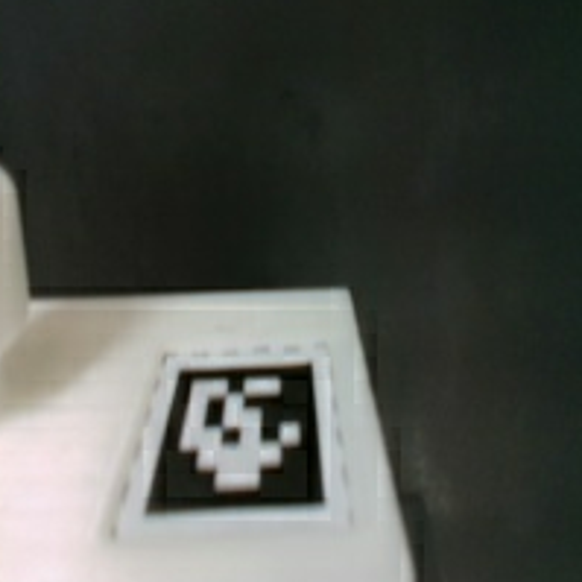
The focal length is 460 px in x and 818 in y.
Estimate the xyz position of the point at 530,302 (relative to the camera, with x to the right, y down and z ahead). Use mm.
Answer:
(74, 2, 143)

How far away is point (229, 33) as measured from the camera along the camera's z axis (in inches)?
4.94

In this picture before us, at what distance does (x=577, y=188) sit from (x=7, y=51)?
0.163 metres

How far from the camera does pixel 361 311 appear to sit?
5.61 inches

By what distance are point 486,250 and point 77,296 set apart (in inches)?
4.87

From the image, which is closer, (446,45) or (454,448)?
(446,45)

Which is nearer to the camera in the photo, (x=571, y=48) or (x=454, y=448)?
(x=571, y=48)

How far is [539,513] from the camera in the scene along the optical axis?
158 millimetres

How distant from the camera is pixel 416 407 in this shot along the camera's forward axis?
149 mm

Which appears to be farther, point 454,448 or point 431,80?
point 454,448

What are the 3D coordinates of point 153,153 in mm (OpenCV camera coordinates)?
(-39, -22, 132)

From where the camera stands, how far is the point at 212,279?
14.0cm

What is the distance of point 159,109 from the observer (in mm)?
129

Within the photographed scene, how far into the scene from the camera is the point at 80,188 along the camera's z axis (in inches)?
5.25

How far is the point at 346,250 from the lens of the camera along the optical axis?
13.8 centimetres

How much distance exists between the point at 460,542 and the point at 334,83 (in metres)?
0.098

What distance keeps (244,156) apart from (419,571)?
0.101 meters

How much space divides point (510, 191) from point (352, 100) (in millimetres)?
49

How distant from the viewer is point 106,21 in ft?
0.409

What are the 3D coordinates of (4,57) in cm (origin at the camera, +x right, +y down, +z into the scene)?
(-7.8, -3.6, 12.6)

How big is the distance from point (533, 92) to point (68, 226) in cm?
13.5
